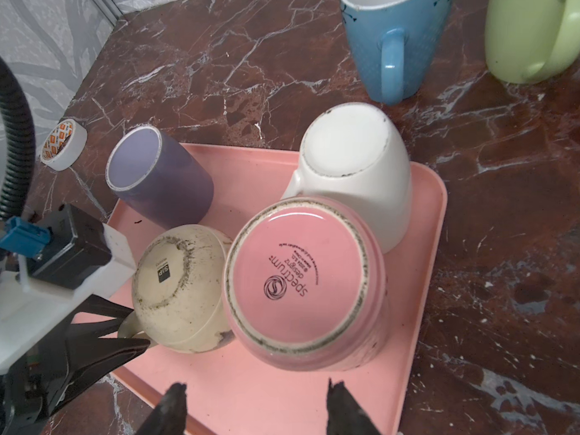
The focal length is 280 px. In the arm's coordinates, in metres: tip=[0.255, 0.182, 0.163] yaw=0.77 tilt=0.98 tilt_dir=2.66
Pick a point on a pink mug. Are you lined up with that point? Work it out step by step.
Pink mug: pixel (303, 283)
Where the gripper would land, going straight down: (333, 385)
Error right in the image ≈ 0.011 m (measured in the arm's xy plane; from this camera angle, the point appears left of the landing spot)
Error up in the image ≈ 0.045 m
Image right, in the arm's axes = (cos(yaw), sin(yaw)) = (cos(0.77), sin(0.77)) = (0.718, 0.696)
Image up, in the arm's axes = (-sin(yaw), cos(yaw)) = (-0.696, 0.718)
Move = error right * image right + error up * image up = 0.011 * (0.718, 0.696) + 0.045 * (-0.696, 0.718) = (-0.023, 0.040) m
Target = tip + move = (0.255, 0.182) + (-0.023, 0.040) = (0.232, 0.222) m
Length of the move = sqrt((-0.023)^2 + 0.040^2) = 0.046 m
Lined up (within 0.02 m)? 0.046 >= 0.02, so no
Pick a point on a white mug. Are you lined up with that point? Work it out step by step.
White mug: pixel (353, 167)
Where the gripper would land, going straight down: (333, 385)
Error right in the image ≈ 0.044 m
Error up in the image ≈ 0.107 m
Image right, in the arm's axes = (cos(yaw), sin(yaw)) = (cos(0.77), sin(0.77)) = (0.718, 0.696)
Image up, in the arm's axes = (-sin(yaw), cos(yaw)) = (-0.696, 0.718)
Move = error right * image right + error up * image up = 0.044 * (0.718, 0.696) + 0.107 * (-0.696, 0.718) = (-0.043, 0.107) m
Target = tip + move = (0.255, 0.182) + (-0.043, 0.107) = (0.212, 0.289) m
Length of the move = sqrt((-0.043)^2 + 0.107^2) = 0.115 m
Lined up (within 0.02 m)? 0.115 >= 0.02, so no
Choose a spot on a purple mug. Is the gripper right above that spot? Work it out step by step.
Purple mug: pixel (157, 177)
Where the gripper would land, going straight down: (333, 385)
Error right in the image ≈ -0.130 m
Error up in the image ≈ 0.169 m
Image right, in the arm's axes = (cos(yaw), sin(yaw)) = (cos(0.77), sin(0.77)) = (0.718, 0.696)
Image up, in the arm's axes = (-sin(yaw), cos(yaw)) = (-0.696, 0.718)
Move = error right * image right + error up * image up = -0.130 * (0.718, 0.696) + 0.169 * (-0.696, 0.718) = (-0.211, 0.031) m
Target = tip + move = (0.255, 0.182) + (-0.211, 0.031) = (0.044, 0.213) m
Length of the move = sqrt((-0.211)^2 + 0.031^2) = 0.213 m
Lined up (within 0.02 m)? 0.213 >= 0.02, so no
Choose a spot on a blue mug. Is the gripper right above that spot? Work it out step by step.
Blue mug: pixel (394, 18)
Where the gripper would land, going straight down: (333, 385)
Error right in the image ≈ 0.091 m
Error up in the image ≈ 0.224 m
Image right, in the arm's axes = (cos(yaw), sin(yaw)) = (cos(0.77), sin(0.77)) = (0.718, 0.696)
Image up, in the arm's axes = (-sin(yaw), cos(yaw)) = (-0.696, 0.718)
Move = error right * image right + error up * image up = 0.091 * (0.718, 0.696) + 0.224 * (-0.696, 0.718) = (-0.091, 0.224) m
Target = tip + move = (0.255, 0.182) + (-0.091, 0.224) = (0.164, 0.406) m
Length of the move = sqrt((-0.091)^2 + 0.224^2) = 0.242 m
Lined up (within 0.02 m)? 0.242 >= 0.02, so no
